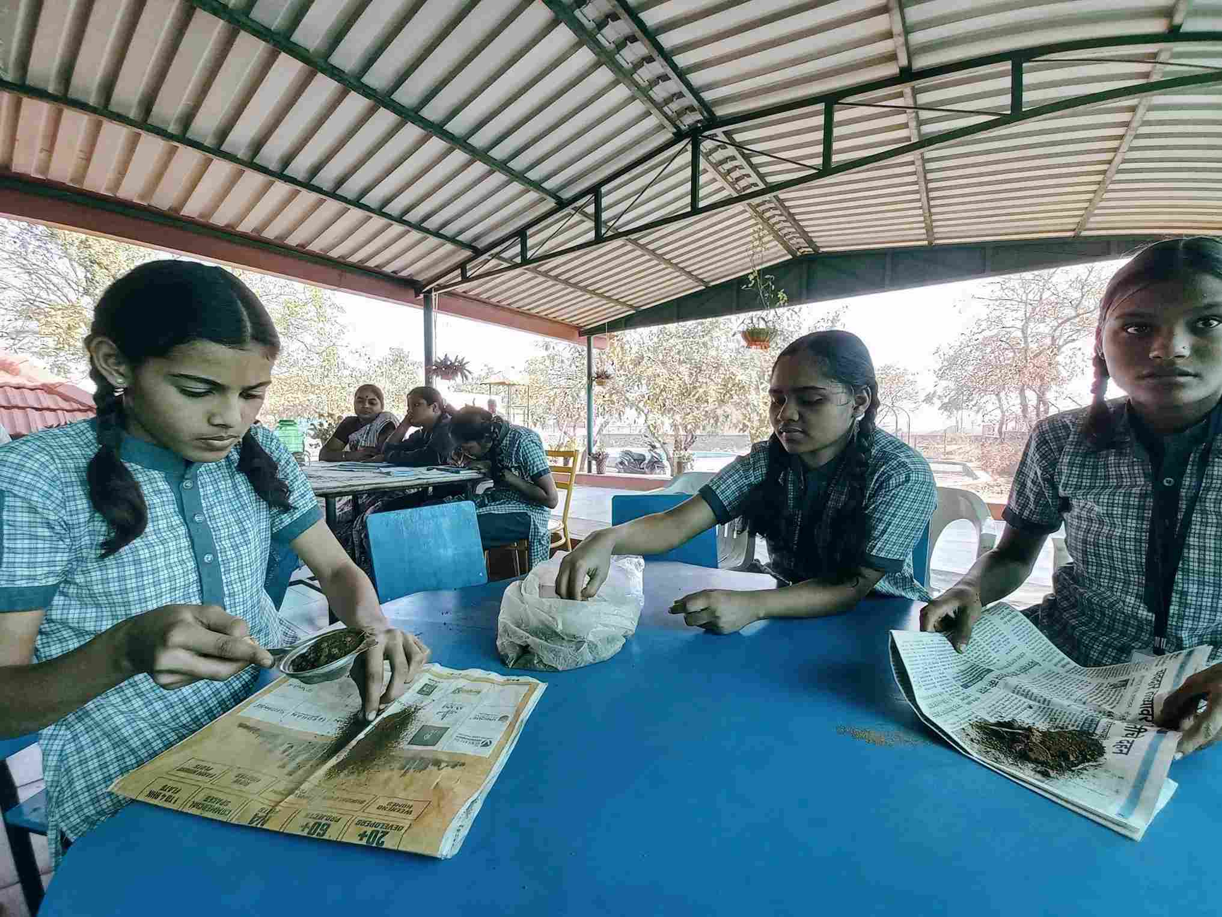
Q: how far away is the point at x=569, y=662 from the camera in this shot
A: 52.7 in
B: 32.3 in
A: B
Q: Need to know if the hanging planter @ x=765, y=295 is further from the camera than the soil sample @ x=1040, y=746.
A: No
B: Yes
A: B
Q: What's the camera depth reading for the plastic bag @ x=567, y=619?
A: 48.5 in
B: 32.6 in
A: B
